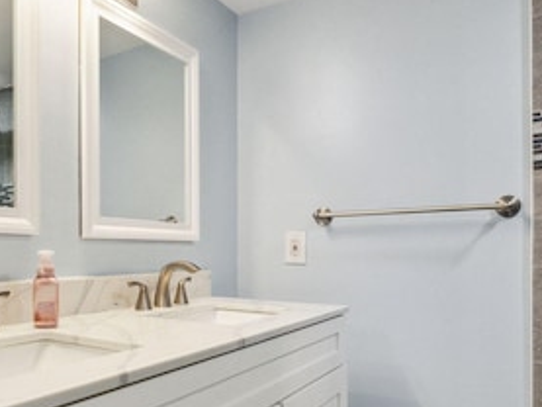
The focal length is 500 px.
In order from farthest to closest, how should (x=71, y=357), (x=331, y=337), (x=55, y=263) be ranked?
(x=331, y=337)
(x=55, y=263)
(x=71, y=357)

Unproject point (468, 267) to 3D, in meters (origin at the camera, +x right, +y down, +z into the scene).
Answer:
(0.62, 0.22, 1.78)

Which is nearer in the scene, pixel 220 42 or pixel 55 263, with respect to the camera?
pixel 55 263

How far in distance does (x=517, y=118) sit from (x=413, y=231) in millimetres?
458

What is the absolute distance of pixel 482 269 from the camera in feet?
5.77

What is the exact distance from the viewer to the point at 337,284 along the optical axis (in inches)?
77.2

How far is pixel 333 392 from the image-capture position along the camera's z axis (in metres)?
1.48

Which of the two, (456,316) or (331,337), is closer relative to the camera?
(331,337)

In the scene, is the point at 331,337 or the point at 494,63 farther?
the point at 494,63

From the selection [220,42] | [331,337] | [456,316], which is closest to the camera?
[331,337]

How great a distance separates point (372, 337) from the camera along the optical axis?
1.89 m

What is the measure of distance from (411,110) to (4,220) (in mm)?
1406

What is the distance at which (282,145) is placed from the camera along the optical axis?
6.88 feet

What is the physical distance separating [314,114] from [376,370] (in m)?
1.00

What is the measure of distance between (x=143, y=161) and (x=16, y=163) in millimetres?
510

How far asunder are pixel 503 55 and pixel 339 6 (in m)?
0.61

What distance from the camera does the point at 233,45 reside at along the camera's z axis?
2.22 m

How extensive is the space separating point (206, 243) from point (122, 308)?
0.58 metres

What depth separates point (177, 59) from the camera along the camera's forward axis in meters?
1.81

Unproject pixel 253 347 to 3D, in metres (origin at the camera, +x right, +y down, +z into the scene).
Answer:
(-0.04, 0.31, 1.05)

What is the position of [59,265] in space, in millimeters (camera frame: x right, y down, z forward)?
(-573, 166, 1258)

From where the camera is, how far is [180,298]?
1.58m

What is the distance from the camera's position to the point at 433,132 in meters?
1.87
